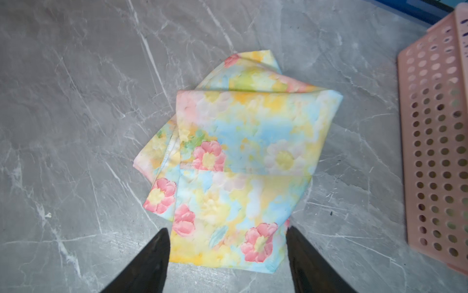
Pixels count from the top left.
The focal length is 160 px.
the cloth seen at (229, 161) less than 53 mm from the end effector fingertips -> no
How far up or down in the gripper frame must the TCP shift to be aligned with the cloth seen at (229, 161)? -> down: 25 mm
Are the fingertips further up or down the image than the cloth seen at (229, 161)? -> down
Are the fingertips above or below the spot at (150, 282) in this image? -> above
